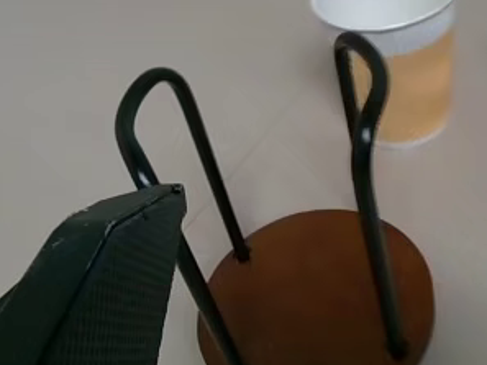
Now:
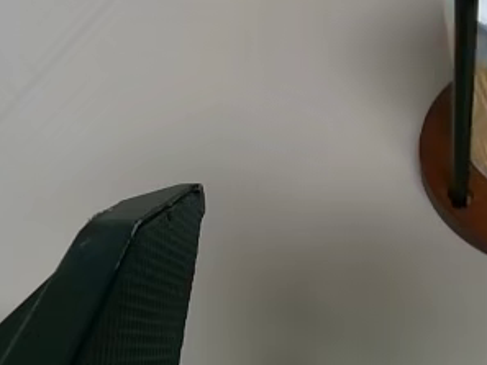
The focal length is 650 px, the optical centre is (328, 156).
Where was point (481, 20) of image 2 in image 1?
moved
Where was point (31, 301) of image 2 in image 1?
on the gripper
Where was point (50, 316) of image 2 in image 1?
on the gripper
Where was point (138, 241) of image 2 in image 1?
on the gripper
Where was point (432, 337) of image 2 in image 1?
out of view
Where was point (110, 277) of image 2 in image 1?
on the gripper
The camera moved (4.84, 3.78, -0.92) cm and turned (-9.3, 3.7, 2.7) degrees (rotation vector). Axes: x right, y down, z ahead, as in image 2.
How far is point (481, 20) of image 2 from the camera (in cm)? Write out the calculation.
In image 1: it moved, so can't triangulate
Depth ~ 18.8 cm
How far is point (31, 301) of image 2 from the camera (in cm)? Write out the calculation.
In image 1: it moves with the camera, so can't triangulate
Depth ~ 6.8 cm
